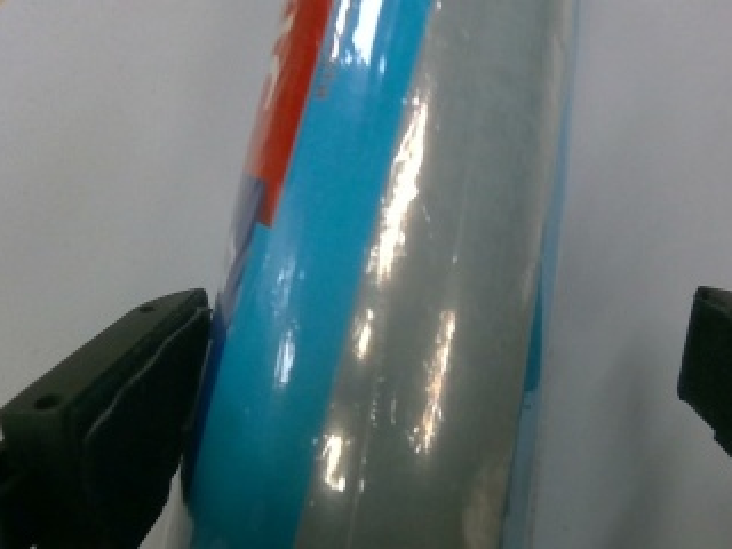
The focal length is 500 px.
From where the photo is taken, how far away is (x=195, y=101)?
0.14 m

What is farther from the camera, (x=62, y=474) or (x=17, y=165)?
(x=17, y=165)

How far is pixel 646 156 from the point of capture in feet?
0.42

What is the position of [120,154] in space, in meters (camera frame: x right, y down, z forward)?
(-0.064, -0.031, 0.133)

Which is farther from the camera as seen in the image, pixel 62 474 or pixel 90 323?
pixel 90 323

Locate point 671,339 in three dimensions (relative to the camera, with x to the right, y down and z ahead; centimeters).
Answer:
(7.6, 1.6, 11.8)

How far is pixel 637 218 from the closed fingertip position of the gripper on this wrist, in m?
0.06

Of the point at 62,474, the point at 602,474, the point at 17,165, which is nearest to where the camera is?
the point at 62,474

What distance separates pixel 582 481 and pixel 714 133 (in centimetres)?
9.9

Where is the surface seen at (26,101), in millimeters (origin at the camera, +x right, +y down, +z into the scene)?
(-90, -46, 137)

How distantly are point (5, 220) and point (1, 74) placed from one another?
41mm

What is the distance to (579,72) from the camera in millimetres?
134

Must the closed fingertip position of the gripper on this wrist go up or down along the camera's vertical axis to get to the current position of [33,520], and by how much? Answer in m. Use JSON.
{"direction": "down", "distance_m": 0.021}

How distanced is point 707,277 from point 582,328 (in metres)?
0.04

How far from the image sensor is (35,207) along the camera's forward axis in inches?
5.15

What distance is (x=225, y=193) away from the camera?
0.13 meters

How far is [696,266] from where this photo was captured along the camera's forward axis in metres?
0.12

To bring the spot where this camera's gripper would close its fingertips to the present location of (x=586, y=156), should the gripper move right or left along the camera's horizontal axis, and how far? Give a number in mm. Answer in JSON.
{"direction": "right", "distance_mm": 42}

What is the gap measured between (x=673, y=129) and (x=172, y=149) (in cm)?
13.4

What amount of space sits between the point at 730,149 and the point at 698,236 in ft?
0.09

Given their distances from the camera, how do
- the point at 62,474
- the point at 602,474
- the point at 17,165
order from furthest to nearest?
the point at 17,165
the point at 602,474
the point at 62,474

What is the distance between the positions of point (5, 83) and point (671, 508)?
0.20 metres

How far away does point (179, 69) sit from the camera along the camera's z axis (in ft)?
0.45

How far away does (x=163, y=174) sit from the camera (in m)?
0.13

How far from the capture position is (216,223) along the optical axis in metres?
0.13

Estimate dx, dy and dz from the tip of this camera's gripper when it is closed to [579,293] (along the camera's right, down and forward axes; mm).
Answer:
(37, -3, 9)

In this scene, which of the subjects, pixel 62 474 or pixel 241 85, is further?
pixel 241 85
